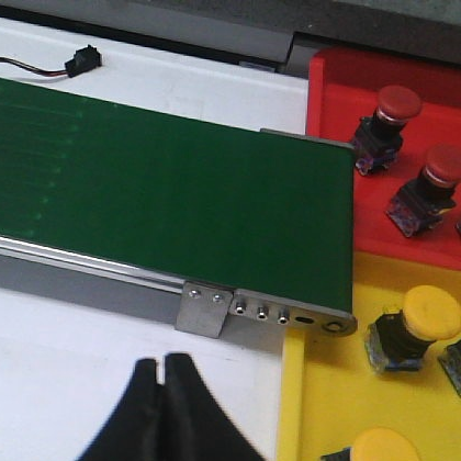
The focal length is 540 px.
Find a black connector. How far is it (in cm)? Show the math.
Position in the image: (88, 59)
Edge pixels: (66, 69), (98, 53)
Apparent size = √((98 − 66)² + (69 − 53)²) = 36 px
Physical size ≈ 3.9 cm
Distance from the camera = focal length × physical size ÷ apparent size = 540 × 3.9 ÷ 36 = 58.5 cm
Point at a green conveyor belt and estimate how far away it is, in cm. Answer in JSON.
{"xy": [222, 205], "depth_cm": 38.7}
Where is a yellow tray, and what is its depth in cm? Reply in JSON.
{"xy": [334, 397], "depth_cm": 38.5}
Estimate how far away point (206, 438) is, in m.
0.080
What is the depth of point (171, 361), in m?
0.108
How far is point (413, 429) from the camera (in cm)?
37.6
